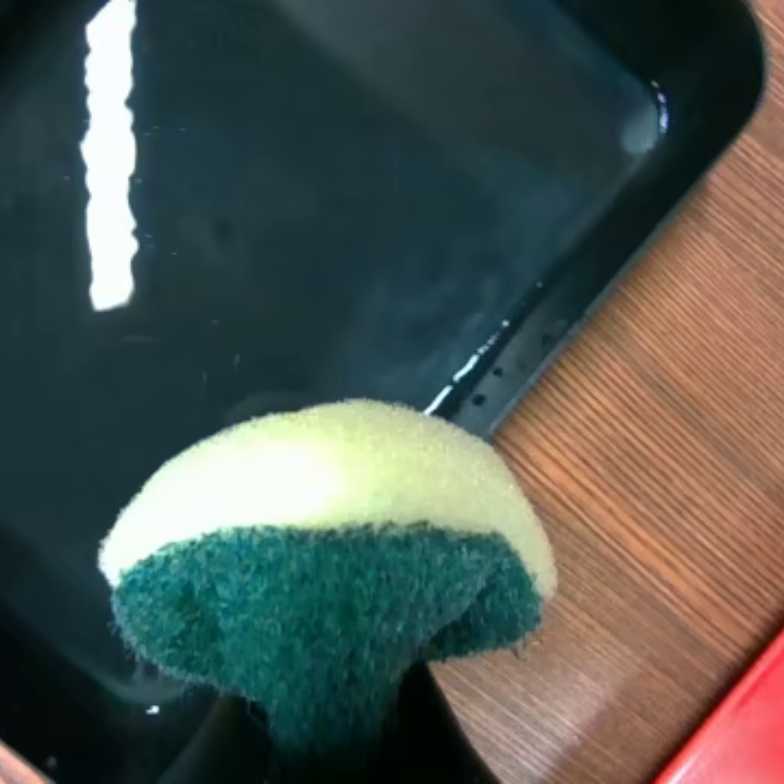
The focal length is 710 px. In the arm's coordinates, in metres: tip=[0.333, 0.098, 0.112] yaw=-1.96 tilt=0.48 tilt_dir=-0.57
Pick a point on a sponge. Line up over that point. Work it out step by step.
Sponge: at (325, 545)
Spot straight below the gripper: (294, 510)
Error right in the image ≈ -0.004 m
Error up in the image ≈ 0.020 m (as if seen from straight overhead; perspective puts the point's pixel below the landing spot)
Image right, in the arm's axes = (cos(yaw), sin(yaw)) = (cos(-1.96), sin(-1.96)) = (-0.379, -0.925)
Image up, in the arm's axes = (-sin(yaw), cos(yaw)) = (0.925, -0.379)
Move = error right × image right + error up × image up = -0.004 × (-0.379, -0.925) + 0.020 × (0.925, -0.379) = (0.020, -0.004) m
New position = tip + move = (0.333, 0.098) + (0.020, -0.004) = (0.353, 0.094) m
Length of the move = √(0.020² + (-0.004)²) = 0.02040 m
Lined up already (within 0.02 m)? 0.02040 ≥ 0.02, so no
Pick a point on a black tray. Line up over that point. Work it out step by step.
Black tray: at (292, 197)
Spot straight below the gripper: (294, 510)
Error right in the image ≈ -0.001 m
Error up in the image ≈ 0.096 m
Image right, in the arm's axes = (cos(yaw), sin(yaw)) = (cos(-1.96), sin(-1.96)) = (-0.379, -0.925)
Image up, in the arm's axes = (-sin(yaw), cos(yaw)) = (0.925, -0.379)
Move = error right × image right + error up × image up = -0.001 × (-0.379, -0.925) + 0.096 × (0.925, -0.379) = (0.089, -0.035) m
New position = tip + move = (0.333, 0.098) + (0.089, -0.035) = (0.422, 0.063) m
Length of the move = √(0.089² + (-0.035)²) = 0.096 m
Lined up already (within 0.02 m)? 0.096 ≥ 0.02, so no
